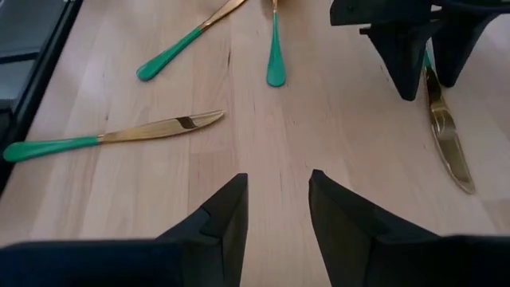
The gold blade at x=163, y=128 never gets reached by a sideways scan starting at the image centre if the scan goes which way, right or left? right
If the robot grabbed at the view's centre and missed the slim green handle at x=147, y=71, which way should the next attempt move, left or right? left
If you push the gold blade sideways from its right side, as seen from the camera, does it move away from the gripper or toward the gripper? away from the gripper
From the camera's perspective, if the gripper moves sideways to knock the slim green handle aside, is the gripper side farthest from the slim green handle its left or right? right
